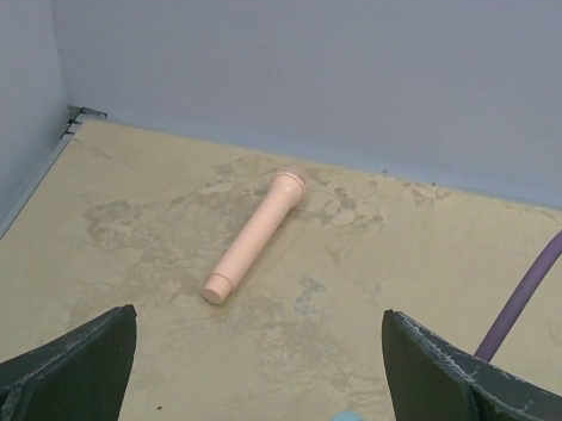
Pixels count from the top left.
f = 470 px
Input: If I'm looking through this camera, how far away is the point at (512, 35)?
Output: 61.2 cm.
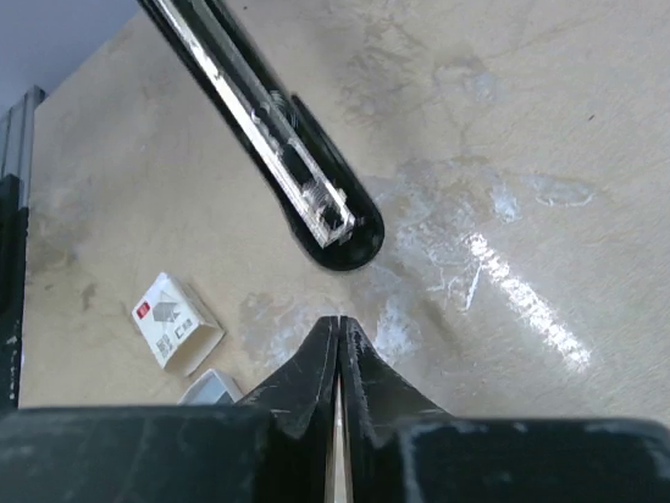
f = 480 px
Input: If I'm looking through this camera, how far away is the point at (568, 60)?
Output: 22.0 cm.
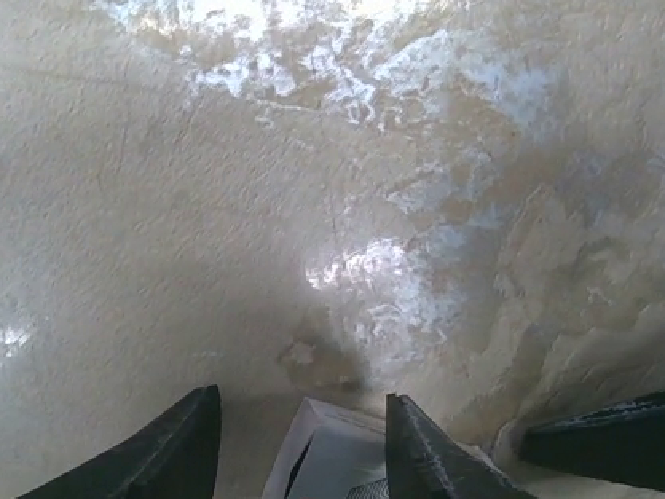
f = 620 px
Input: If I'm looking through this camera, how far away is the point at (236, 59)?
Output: 13.5 cm.
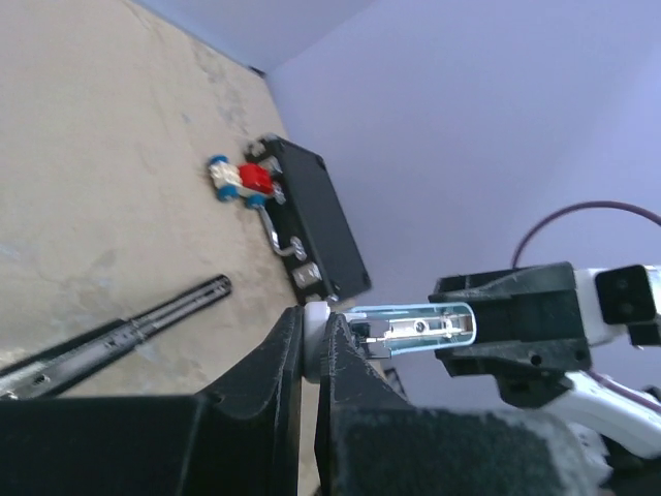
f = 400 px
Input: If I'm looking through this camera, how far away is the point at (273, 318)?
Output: 56.1 cm.
